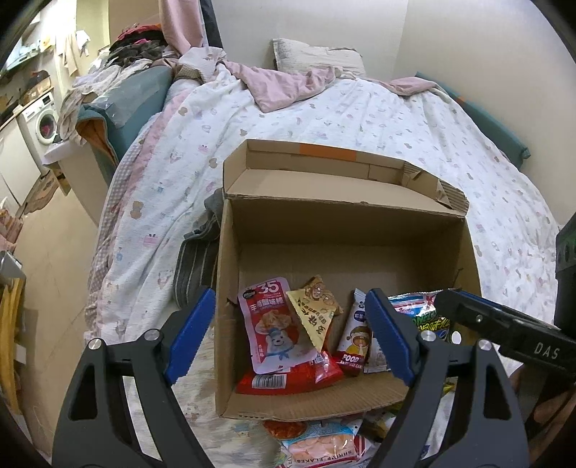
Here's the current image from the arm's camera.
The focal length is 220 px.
What is the true 3D distance from the spot at column 102, row 292 to the spot at column 155, row 84? Around 517 mm.
How far away from the viewer does the spot at column 155, row 84 sit? Around 410 mm.
The spot at column 237, row 186 vs the spot at column 362, row 169: is the first one nearer the camera? Yes.
Could you tell me how far apart the spot at column 237, row 186 and the spot at column 362, row 169 really are? Around 245 mm.
Estimate the distance that separates the spot at column 203, row 97 and the spot at column 354, row 381. Around 608 mm.
what depth is the spot at column 354, row 381 at Around 199 mm.
Depth check: is the spot at column 203, row 97 in front of the spot at column 391, row 71 from the camera's point of view? Yes.
